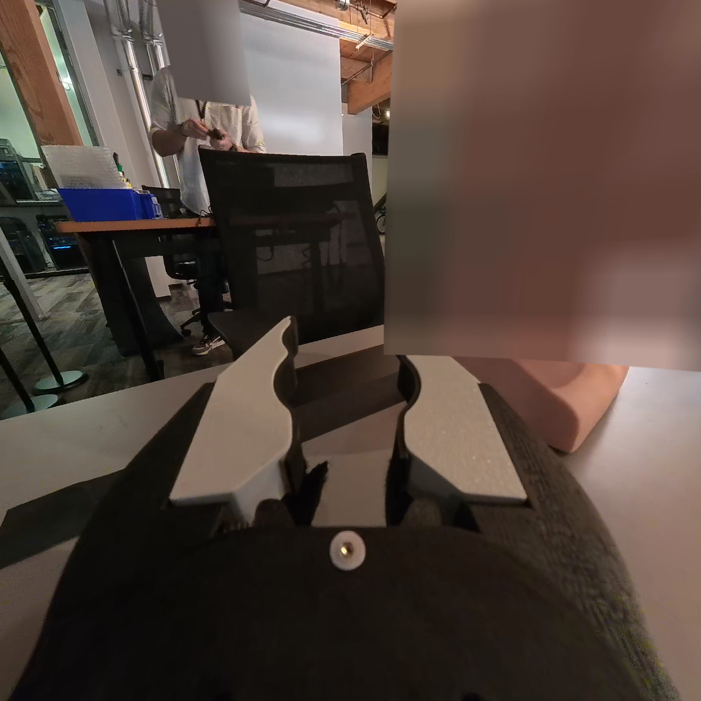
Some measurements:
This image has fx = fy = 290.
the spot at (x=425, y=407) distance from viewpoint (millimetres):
84
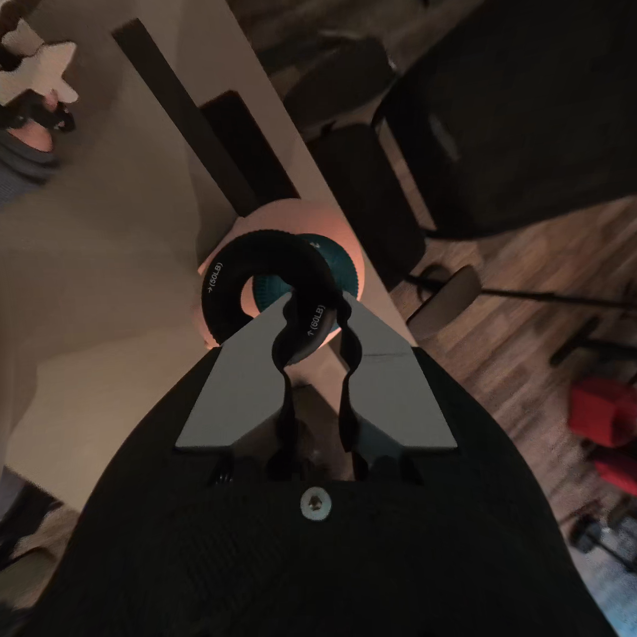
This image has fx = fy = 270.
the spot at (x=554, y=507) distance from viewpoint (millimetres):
2380
